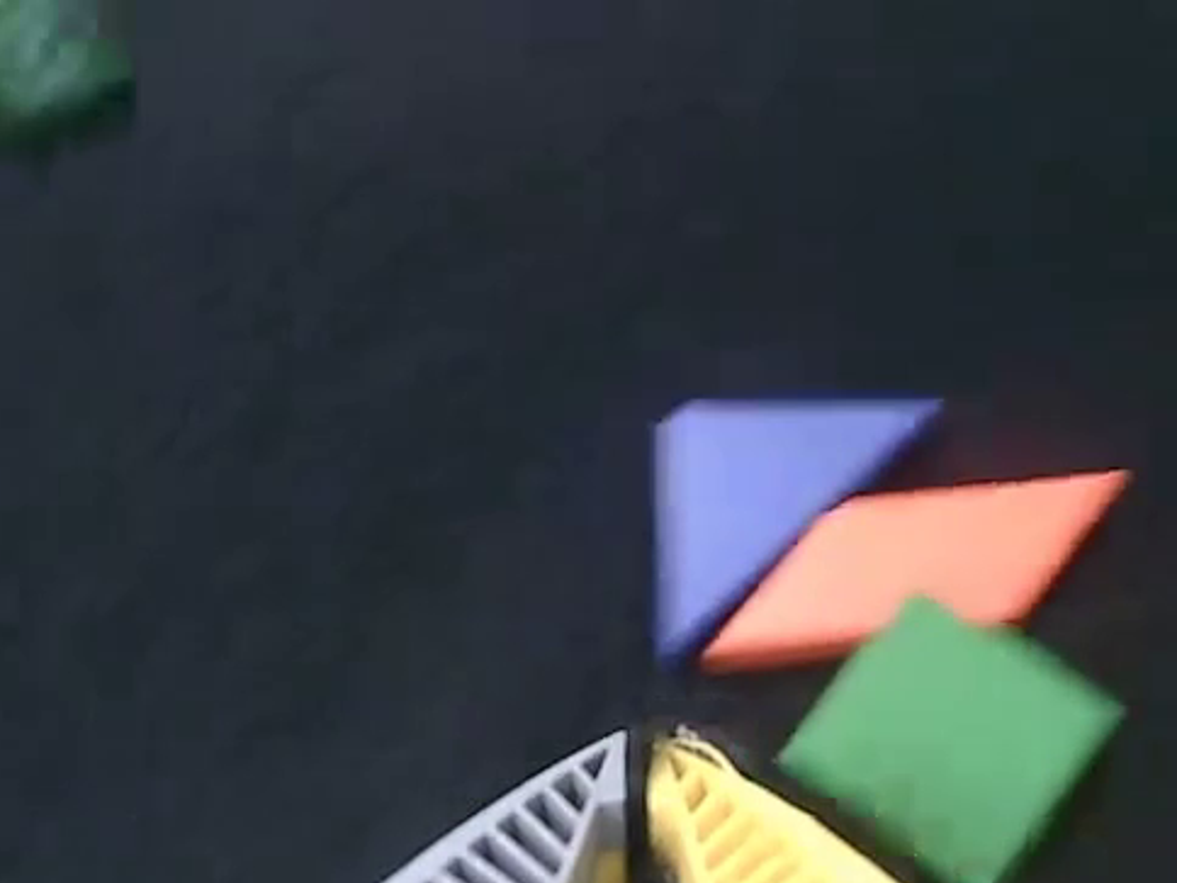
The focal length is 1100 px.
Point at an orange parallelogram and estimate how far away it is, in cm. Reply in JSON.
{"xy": [915, 567], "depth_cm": 17.5}
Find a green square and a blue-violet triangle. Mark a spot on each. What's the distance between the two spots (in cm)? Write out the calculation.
Green square: at (954, 743), depth ≈ 16.0 cm
Blue-violet triangle: at (759, 502), depth ≈ 18.0 cm
Offset across the image ≈ 4.5 cm
Depth offset = 18.0 − 16.0 = 2.0 cm
Straight-line distance = √(offset across the image² + depth offset²) = √(4.5² + 2.0²) = 4.9 cm
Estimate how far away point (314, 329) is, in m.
0.208
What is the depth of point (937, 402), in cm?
19.3
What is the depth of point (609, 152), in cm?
22.6
